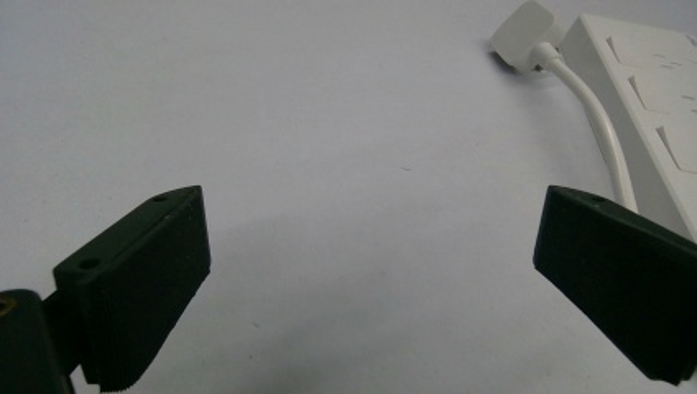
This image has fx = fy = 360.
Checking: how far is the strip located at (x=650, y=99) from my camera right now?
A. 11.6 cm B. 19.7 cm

B

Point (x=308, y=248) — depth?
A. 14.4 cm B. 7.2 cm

A

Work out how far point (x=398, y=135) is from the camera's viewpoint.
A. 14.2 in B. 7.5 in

B

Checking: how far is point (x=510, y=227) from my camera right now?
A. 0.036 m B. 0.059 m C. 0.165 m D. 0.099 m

C

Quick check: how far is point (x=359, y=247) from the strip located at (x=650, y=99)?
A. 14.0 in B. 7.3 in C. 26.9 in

B

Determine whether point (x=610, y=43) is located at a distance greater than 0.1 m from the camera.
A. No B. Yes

B

